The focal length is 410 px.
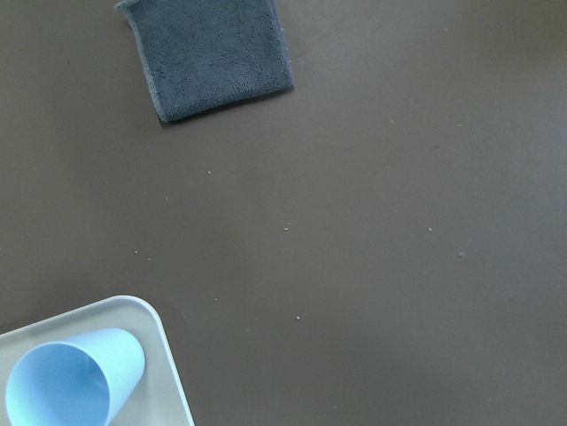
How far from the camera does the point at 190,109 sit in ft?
1.163

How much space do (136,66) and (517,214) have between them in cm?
35.7

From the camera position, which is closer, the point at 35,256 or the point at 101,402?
the point at 101,402

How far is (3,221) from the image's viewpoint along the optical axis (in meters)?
0.373

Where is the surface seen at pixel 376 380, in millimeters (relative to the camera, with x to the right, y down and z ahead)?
(77, 143, 347)

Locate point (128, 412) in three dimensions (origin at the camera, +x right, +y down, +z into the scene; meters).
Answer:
(-0.137, 0.176, 0.359)

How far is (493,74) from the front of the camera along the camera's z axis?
1.152 feet

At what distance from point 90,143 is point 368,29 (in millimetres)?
267

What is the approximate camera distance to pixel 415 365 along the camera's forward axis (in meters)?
0.346

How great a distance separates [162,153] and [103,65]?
0.099 m

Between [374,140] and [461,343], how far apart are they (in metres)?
0.186

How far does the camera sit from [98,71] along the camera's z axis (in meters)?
0.372

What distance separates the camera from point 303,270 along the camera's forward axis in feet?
1.164

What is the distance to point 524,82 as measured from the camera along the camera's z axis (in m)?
0.349

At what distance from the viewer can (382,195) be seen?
1.158 feet

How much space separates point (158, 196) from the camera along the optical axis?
365 millimetres

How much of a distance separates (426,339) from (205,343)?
18.9cm

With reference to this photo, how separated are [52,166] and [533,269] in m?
0.430

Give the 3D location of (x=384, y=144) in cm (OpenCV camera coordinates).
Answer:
(8.7, -5.8, 35.5)
